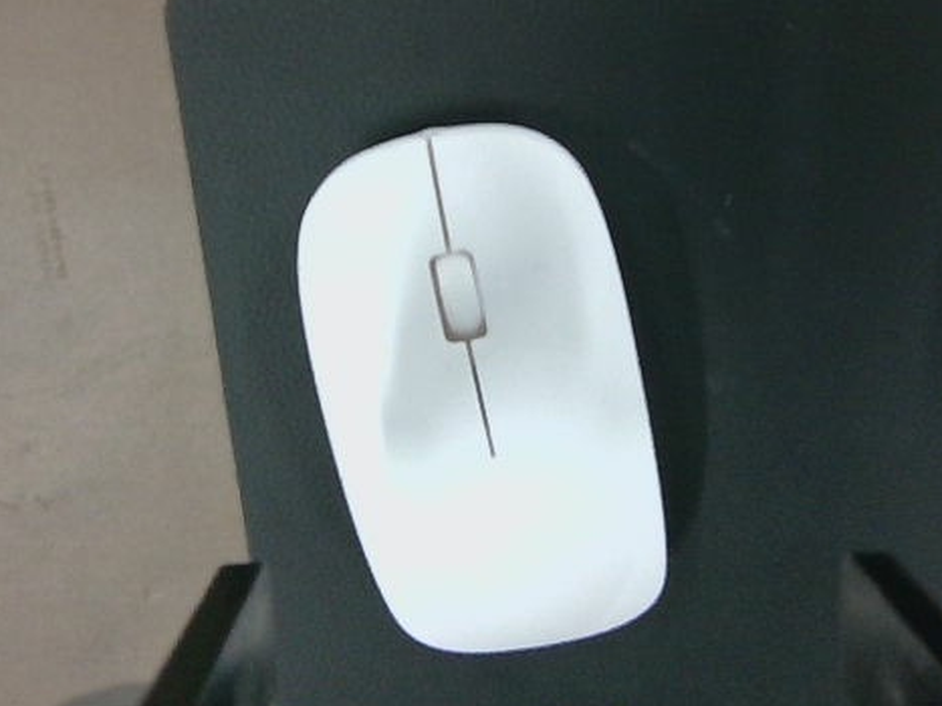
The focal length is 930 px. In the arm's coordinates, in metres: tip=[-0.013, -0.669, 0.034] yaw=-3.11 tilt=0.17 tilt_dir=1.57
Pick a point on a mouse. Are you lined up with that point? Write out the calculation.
Mouse: at (468, 327)
Where the gripper would land: (545, 534)
Gap right in the picture ≈ -0.014 m
Gap up in the picture ≈ 0.042 m
Picture right, in the arm's axes = (cos(yaw), sin(yaw)) = (cos(-3.11), sin(-3.11)) = (-1.000, -0.032)
Picture up, in the arm's axes = (-sin(yaw), cos(yaw)) = (0.032, -1.000)
Move = gap right × picture right + gap up × picture up = -0.014 × (-1.000, -0.032) + 0.042 × (0.032, -1.000) = (0.015, -0.042) m
Target = tip + move = (-0.013, -0.669) + (0.015, -0.042) = (0.002, -0.711) m
Length of the move = √(0.015² + (-0.042)²) = 0.045 m
Lined up (within 0.02 m)? 0.045 ≥ 0.02, so no
